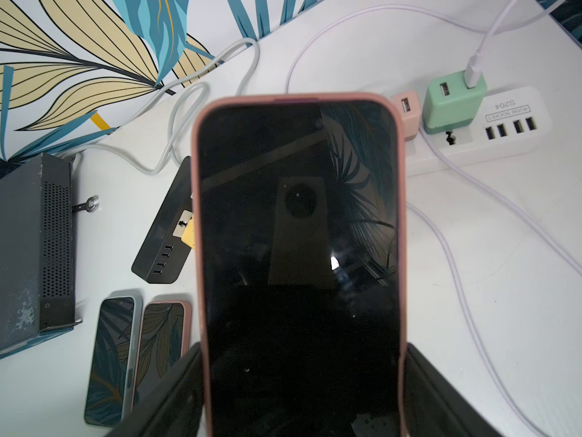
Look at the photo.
What distance separates the spot at pixel (176, 181) from the spot at pixel (358, 287)? Measure in inches.
12.1
How far apart, point to point, are the spot at pixel (418, 412) and the spot at pixel (223, 42)? Measure in inches.
20.0
From this vantage point, how far off is the spot at pixel (227, 151)? Measure in inches.
3.2
